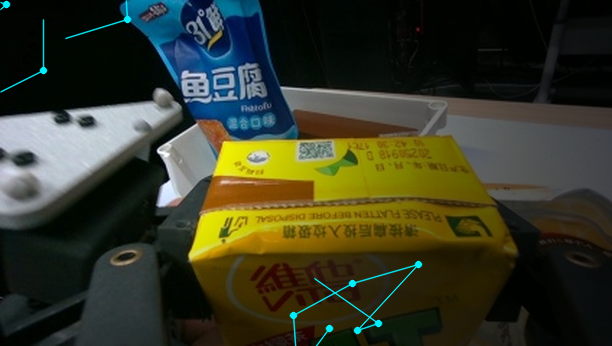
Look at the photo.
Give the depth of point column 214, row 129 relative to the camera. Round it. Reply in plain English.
I'd estimate 14 in.
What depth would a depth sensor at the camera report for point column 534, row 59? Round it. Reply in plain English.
Estimated at 65 in.
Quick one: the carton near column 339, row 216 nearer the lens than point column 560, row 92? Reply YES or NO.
YES
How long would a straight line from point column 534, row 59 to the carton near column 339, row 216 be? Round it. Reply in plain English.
Approximately 82 in.
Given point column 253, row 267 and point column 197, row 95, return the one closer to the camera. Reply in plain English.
The nearer one is point column 253, row 267.
